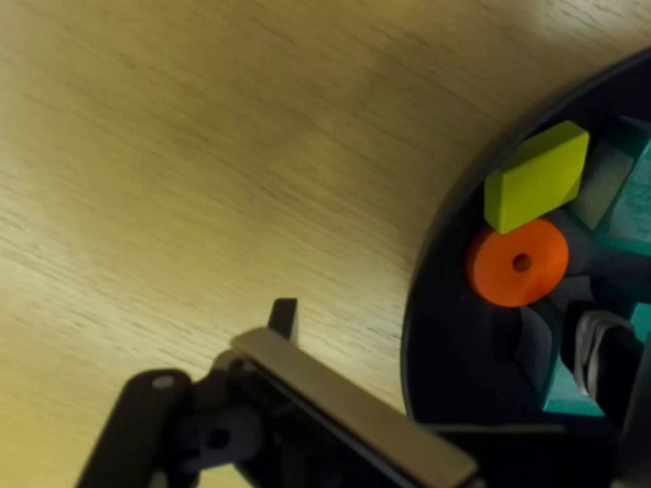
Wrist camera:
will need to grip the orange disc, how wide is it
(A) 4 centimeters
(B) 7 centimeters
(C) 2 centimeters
(A)

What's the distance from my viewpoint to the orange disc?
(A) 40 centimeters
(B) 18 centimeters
(B)

